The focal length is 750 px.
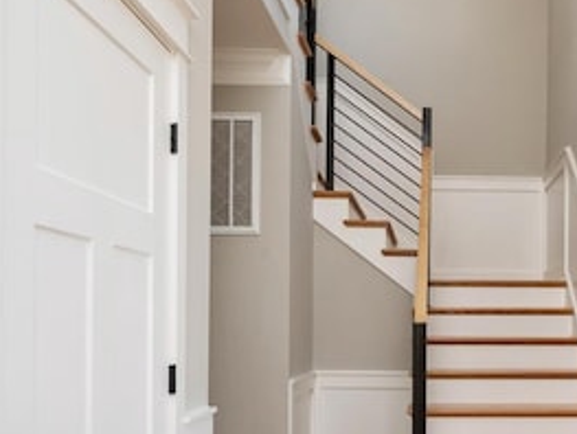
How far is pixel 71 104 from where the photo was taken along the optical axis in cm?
187

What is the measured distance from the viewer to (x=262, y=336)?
13.2ft

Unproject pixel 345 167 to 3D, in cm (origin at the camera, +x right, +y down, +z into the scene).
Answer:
(45, -36, 580)

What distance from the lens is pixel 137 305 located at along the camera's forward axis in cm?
215

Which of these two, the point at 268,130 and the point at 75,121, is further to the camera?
the point at 268,130

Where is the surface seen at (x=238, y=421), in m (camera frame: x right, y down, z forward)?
(-0.26, 1.09, 3.98)

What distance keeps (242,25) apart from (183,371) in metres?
1.98

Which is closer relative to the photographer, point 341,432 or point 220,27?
point 220,27

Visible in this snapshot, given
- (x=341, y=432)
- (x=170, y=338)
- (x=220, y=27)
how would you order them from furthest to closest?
(x=341, y=432) → (x=220, y=27) → (x=170, y=338)

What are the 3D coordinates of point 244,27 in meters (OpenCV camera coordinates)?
(-0.17, -0.88, 3.85)

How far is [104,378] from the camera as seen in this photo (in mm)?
1930

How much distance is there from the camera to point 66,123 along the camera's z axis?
1.84 metres

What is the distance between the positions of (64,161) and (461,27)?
15.6 ft

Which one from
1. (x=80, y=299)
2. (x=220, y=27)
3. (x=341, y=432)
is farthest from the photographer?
(x=341, y=432)

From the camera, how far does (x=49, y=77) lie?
178cm

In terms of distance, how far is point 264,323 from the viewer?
4032 mm

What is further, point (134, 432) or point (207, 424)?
point (207, 424)

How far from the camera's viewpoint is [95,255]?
6.30 feet

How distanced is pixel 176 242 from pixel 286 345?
5.65ft

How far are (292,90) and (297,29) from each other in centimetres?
46

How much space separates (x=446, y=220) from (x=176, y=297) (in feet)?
12.3

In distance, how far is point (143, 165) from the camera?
2271 millimetres

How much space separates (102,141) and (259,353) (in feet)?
7.22
